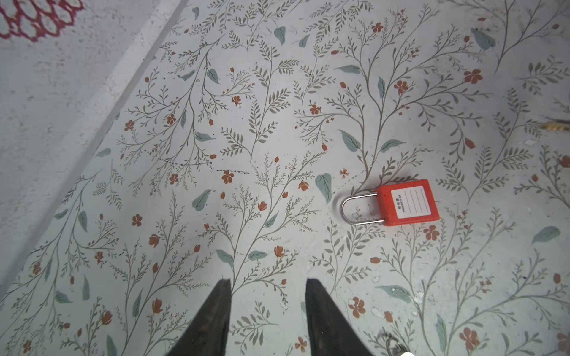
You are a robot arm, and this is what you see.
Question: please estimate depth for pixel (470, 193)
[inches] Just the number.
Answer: 8.1

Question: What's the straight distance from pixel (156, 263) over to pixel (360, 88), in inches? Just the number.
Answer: 13.4

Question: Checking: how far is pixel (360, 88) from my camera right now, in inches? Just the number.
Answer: 10.1

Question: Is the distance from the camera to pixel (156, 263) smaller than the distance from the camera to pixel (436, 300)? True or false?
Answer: false

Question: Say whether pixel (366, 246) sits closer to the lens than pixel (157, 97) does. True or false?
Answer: true

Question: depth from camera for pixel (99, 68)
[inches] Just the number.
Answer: 13.2

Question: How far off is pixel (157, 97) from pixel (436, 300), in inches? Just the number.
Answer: 17.1

